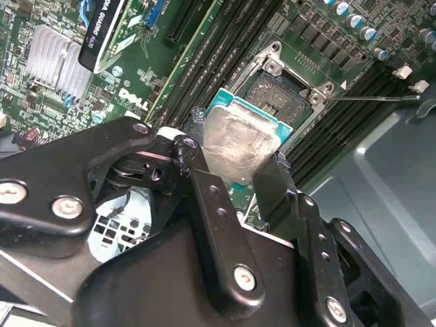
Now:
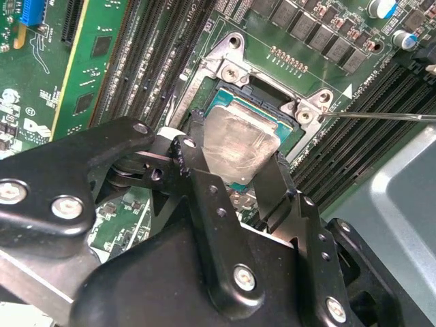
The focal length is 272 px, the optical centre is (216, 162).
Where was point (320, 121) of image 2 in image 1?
[324, 103]
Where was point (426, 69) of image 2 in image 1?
[392, 73]
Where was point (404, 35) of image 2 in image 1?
[380, 51]
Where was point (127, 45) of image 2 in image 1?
[205, 44]
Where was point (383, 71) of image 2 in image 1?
[366, 72]
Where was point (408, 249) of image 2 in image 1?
[375, 188]
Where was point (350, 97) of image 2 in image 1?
[345, 88]
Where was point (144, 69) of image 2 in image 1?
[213, 60]
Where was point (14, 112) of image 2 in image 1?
[115, 83]
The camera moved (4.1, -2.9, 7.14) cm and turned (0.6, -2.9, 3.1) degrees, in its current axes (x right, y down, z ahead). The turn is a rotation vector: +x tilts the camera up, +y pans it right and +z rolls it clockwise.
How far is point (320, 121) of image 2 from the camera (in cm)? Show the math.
Same point in image 1: (324, 103)
Lens distortion: small
Corrected for the turn = (324, 103) rotated by (-0.6, 2.9, -3.1) degrees = (337, 99)
Shift in y = 99 - 121 = -22 px
Pixels from centre = 99 - 162 = -63 px
Depth = (focal length * move down - pixels from centre * move ahead) / shift = (272 * (-2.9) - (-63) * 7.14) / (-22) = (-788.8 - (-449.82)) / (-22) = -338.98 / (-22) = 15.4 cm
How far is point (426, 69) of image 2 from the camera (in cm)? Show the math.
Same point in image 1: (392, 73)
Lens distortion: small
Corrected for the turn = (392, 73) rotated by (-0.6, 2.9, -3.1) degrees = (406, 63)
Shift in x = 406 - 426 = -20 px
Pixels from centre = 406 - 216 = 190 px
Depth = (focal length * move right - pixels from centre * move ahead) / shift = (272 * 4.1 - 190 * 7.14) / (-20) = (1115.2 - 1356.6) / (-20) = -241.4 / (-20) = 12.1 cm
